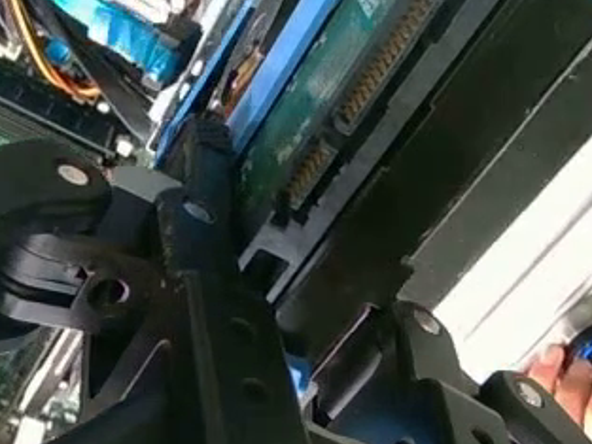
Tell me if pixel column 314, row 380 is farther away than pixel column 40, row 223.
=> Yep
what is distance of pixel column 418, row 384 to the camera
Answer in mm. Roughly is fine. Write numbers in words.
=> One hundred five millimetres
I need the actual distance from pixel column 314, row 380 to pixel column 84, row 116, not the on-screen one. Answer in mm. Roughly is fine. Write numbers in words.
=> Two hundred fifty-one millimetres
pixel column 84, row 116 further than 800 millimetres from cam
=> Nope
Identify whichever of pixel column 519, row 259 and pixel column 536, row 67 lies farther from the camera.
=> Pixel column 519, row 259
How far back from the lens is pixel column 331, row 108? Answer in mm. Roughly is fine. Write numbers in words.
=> One hundred twenty millimetres
